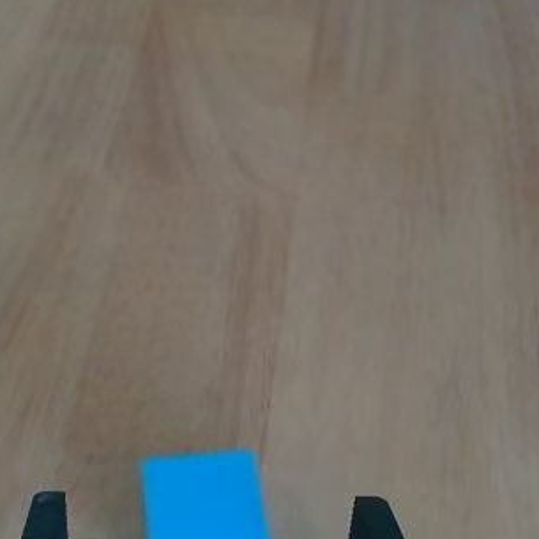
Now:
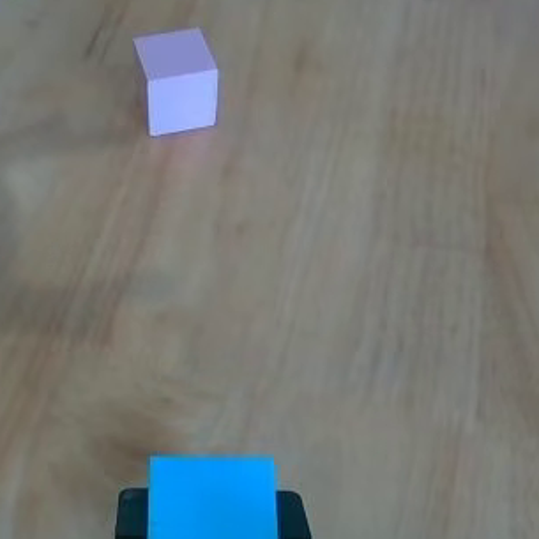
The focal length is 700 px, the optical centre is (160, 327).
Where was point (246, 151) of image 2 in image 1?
out of view
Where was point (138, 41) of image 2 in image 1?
out of view
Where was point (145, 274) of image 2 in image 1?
out of view
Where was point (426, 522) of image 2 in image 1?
[42, 244]
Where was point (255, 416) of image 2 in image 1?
out of view
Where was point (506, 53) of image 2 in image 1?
out of view
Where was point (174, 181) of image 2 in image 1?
out of view
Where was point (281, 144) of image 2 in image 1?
out of view
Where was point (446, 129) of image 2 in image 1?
out of view
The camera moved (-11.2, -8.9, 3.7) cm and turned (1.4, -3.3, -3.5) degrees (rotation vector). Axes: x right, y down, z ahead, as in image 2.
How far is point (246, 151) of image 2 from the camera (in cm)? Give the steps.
Match in image 1: out of view, so can't triangulate
Depth ~ 30.8 cm
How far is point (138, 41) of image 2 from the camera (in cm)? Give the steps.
Match in image 1: out of view, so can't triangulate
Depth ~ 30.1 cm
